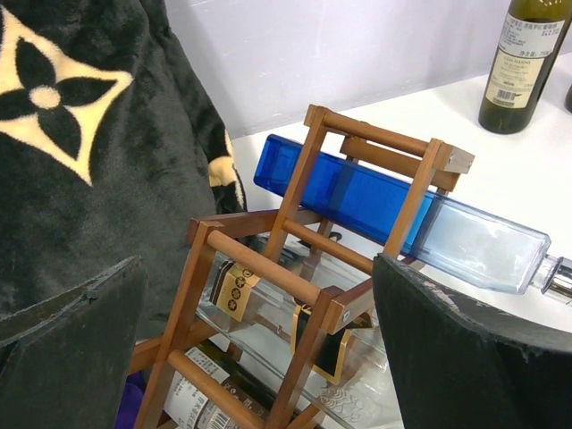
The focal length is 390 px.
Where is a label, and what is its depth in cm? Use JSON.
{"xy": [526, 37], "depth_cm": 49.3}
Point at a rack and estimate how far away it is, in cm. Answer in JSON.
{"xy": [429, 161], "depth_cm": 28.9}
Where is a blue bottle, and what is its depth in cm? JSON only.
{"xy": [482, 248], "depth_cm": 32.1}
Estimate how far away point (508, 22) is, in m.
0.505
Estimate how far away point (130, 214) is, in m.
0.368
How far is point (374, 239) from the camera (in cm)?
36.0
